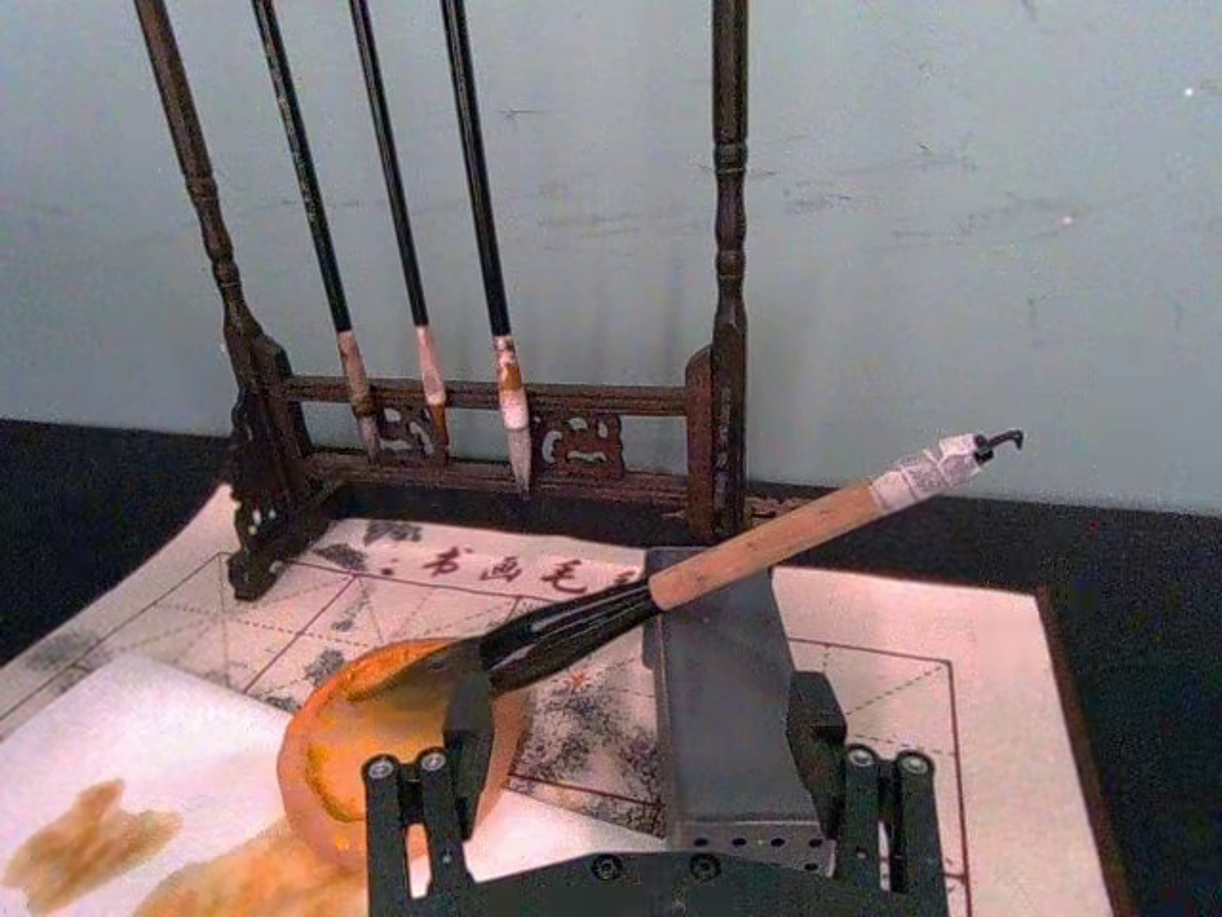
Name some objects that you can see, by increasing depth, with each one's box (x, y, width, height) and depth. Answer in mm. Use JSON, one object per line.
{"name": "dark gray box", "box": [643, 573, 191, 300], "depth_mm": 244}
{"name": "black calligraphy brush", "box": [349, 430, 674, 271], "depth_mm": 278}
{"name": "orange round dish", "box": [277, 640, 248, 231], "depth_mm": 289}
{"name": "wooden handle brush", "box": [279, 430, 744, 439], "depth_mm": 302}
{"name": "calligraphy practice mat", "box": [0, 489, 1111, 428], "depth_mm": 310}
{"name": "white paper sheet", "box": [0, 655, 661, 262], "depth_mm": 313}
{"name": "black calligraphy brush", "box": [441, 0, 90, 493], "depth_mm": 344}
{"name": "dark wooden brush stand", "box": [136, 0, 612, 600], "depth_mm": 419}

